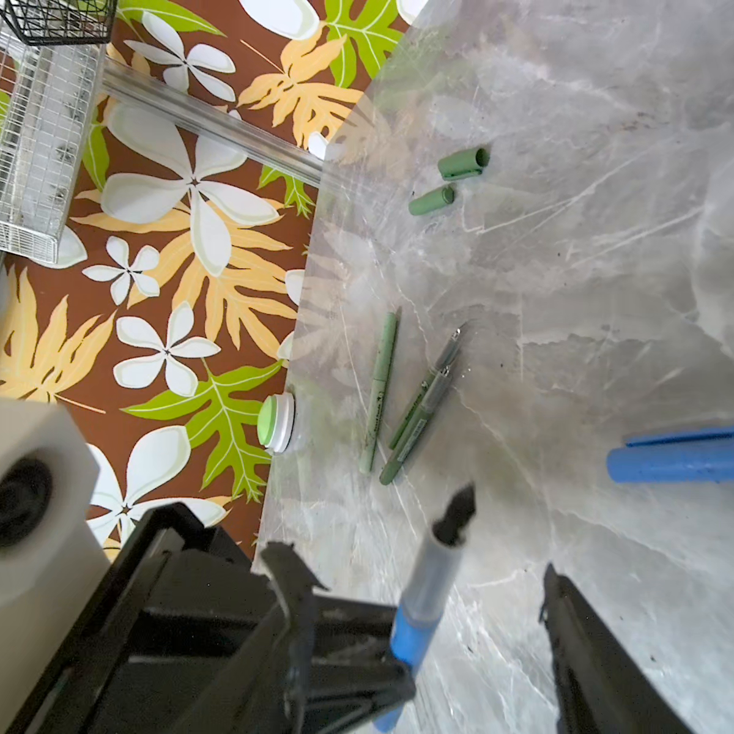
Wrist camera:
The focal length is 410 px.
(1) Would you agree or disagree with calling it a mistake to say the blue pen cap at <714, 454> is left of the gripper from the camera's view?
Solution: agree
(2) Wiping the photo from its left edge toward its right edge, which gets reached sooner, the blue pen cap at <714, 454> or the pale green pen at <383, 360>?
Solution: the pale green pen
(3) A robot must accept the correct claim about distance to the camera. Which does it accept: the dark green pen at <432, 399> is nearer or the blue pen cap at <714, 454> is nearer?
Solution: the blue pen cap is nearer
